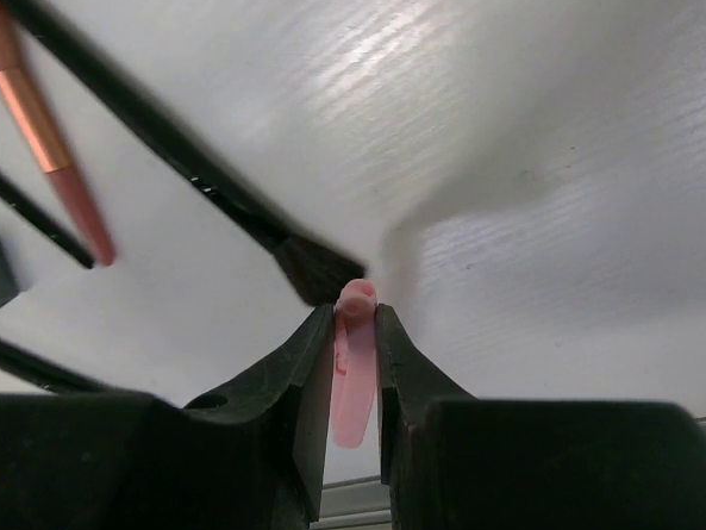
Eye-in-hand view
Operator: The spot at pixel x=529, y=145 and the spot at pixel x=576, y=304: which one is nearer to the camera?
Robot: spot at pixel x=529, y=145
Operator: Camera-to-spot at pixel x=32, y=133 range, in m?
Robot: 0.189
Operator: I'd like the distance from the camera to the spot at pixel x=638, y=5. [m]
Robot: 0.109
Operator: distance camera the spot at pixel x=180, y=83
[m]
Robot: 0.163
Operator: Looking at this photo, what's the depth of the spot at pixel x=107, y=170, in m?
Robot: 0.198
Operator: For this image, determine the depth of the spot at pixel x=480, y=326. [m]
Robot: 0.179
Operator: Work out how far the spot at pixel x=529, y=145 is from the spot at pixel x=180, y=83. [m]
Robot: 0.119
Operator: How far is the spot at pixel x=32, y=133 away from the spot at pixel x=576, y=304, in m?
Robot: 0.218
